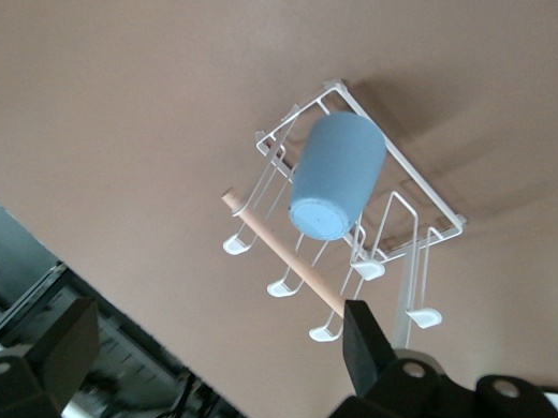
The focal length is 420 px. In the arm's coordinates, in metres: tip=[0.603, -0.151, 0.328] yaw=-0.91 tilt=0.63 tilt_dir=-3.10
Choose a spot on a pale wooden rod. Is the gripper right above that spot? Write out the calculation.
Pale wooden rod: pixel (287, 257)
Where the gripper would land: (362, 59)
Gap right in the image ≈ -0.019 m
Gap up in the image ≈ -0.124 m
Image right, in the arm's axes = (cos(yaw), sin(yaw)) = (cos(-0.91), sin(-0.91)) = (0.614, -0.790)
Image up, in the arm's axes = (-sin(yaw), cos(yaw)) = (0.790, 0.614)
Move = gap right × image right + gap up × image up = -0.019 × (0.614, -0.790) + (-0.124) × (0.790, 0.614) = (-0.110, -0.061) m
Target = tip + move = (0.603, -0.151) + (-0.110, -0.061) = (0.493, -0.212) m
Distance to move = √((-0.110)² + (-0.061)²) = 0.126 m
Lined up (within 0.02 m)? 0.126 ≥ 0.02, so no
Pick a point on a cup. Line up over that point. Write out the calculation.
Cup: pixel (335, 177)
Where the gripper would land: (362, 59)
Gap right in the image ≈ 0.008 m, after correcting for the viewing angle (in raw pixels, the point is left of the landing spot)
Gap up in the image ≈ -0.055 m
Image right, in the arm's axes = (cos(yaw), sin(yaw)) = (cos(-0.91), sin(-0.91)) = (0.614, -0.790)
Image up, in the arm's axes = (-sin(yaw), cos(yaw)) = (0.790, 0.614)
Move = gap right × image right + gap up × image up = 0.008 × (0.614, -0.790) + (-0.055) × (0.790, 0.614) = (-0.039, -0.040) m
Target = tip + move = (0.603, -0.151) + (-0.039, -0.040) = (0.564, -0.191) m
Distance to move = √((-0.039)² + (-0.040)²) = 0.056 m
Lined up before the move (within 0.02 m)? 0.056 ≥ 0.02, so no
